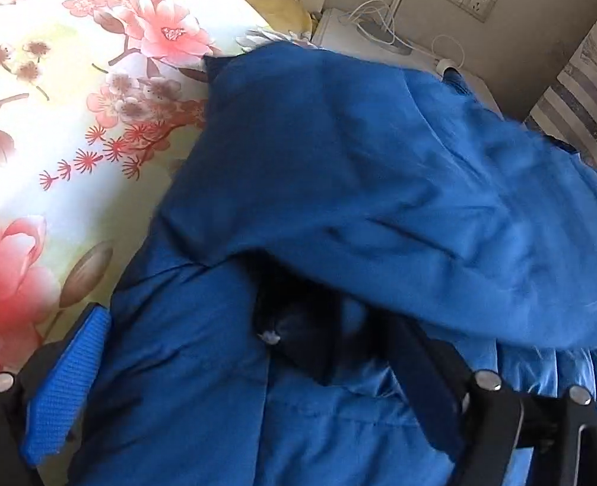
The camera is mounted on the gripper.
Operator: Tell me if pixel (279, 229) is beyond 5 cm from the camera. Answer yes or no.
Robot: Yes
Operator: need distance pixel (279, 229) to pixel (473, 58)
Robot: Roughly 104.1 cm
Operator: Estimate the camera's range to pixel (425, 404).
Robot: Roughly 8.4 cm
